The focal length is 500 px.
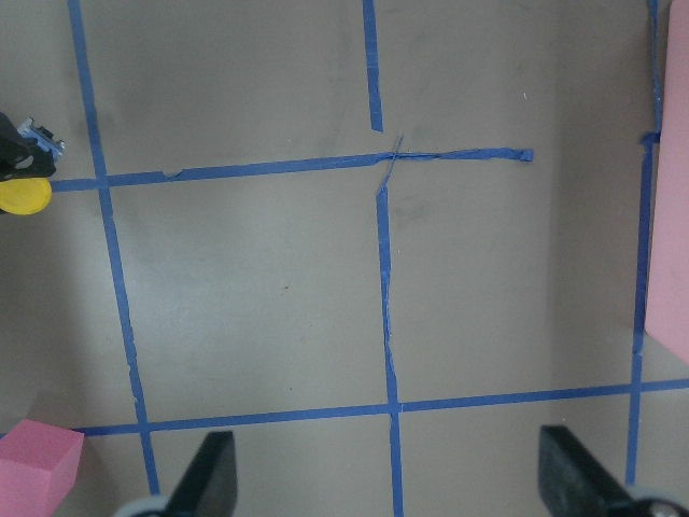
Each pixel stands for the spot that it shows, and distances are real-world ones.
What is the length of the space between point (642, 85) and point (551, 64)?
0.269 feet

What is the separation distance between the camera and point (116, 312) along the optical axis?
0.462 metres

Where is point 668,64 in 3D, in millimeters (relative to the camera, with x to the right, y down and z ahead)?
(274, -167, 422)

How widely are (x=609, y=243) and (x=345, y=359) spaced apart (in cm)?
26.6

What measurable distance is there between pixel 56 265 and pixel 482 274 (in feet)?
1.274

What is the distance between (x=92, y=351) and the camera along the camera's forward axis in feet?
1.539

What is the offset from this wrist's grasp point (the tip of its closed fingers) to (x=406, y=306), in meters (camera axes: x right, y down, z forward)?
(0.044, -0.015, 0.305)

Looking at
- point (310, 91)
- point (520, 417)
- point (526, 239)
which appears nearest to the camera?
point (310, 91)

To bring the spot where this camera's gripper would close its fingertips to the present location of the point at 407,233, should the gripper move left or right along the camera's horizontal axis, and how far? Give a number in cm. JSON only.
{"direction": "right", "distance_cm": 4.4}

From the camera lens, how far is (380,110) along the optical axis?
16.87 inches

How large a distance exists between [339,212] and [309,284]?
2.83 inches

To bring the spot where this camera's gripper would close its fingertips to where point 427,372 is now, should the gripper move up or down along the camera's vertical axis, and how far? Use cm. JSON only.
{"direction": "down", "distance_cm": 4.9}

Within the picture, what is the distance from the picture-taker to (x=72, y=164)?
43.3 cm

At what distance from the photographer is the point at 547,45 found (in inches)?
16.54

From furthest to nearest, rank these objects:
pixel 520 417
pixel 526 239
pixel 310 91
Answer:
pixel 520 417, pixel 526 239, pixel 310 91

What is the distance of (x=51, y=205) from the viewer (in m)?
0.440

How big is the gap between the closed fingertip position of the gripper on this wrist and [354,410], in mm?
338

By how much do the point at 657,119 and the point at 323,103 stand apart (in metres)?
0.290

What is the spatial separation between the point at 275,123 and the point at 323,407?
0.269 m

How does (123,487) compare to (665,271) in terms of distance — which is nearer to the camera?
(665,271)

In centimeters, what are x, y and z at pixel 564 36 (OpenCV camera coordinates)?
(18.4, -18.8, 41.9)

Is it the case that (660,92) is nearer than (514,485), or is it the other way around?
(660,92)

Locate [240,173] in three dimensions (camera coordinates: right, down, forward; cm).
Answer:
(-9.2, -7.6, 43.8)

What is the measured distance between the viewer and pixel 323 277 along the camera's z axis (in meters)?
0.458

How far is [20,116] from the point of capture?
424 mm

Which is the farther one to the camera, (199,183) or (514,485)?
(514,485)

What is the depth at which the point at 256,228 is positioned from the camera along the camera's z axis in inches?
17.64
